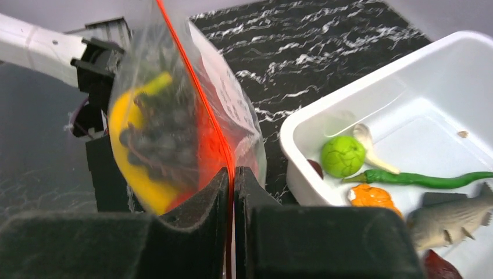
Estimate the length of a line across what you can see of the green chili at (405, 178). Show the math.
True size ~ 22.0 cm
Opposite edges: (348, 177), (475, 180)
Size in pixels = sqrt((475 - 348)**2 + (180 - 177)**2) = 127 px
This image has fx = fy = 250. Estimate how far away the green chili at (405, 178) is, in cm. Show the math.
Depth = focal length * true size / size in pixels = 250 * 22.0 / 127 = 43.3 cm
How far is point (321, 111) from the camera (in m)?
0.33
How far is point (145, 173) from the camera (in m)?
0.20
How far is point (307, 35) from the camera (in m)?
0.64
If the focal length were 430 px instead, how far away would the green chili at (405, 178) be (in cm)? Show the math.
Depth = focal length * true size / size in pixels = 430 * 22.0 / 127 = 74.5 cm
